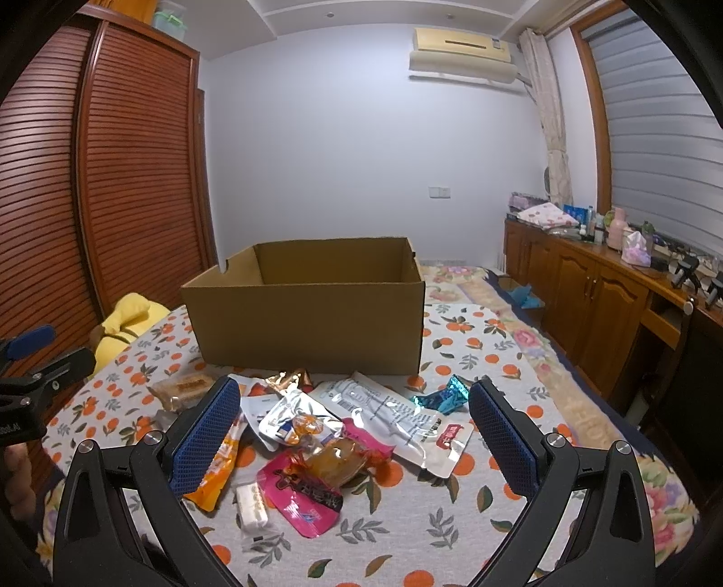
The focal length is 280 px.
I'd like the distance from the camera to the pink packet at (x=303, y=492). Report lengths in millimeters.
approx. 187 millimeters
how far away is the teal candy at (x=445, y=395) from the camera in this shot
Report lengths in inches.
approx. 10.6 inches
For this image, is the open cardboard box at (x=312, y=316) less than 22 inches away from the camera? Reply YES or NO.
YES
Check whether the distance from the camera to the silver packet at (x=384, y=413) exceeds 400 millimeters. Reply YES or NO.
NO
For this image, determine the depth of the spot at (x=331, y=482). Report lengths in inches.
approx. 7.0 inches
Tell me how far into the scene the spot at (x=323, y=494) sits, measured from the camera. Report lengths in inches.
approx. 7.0 inches
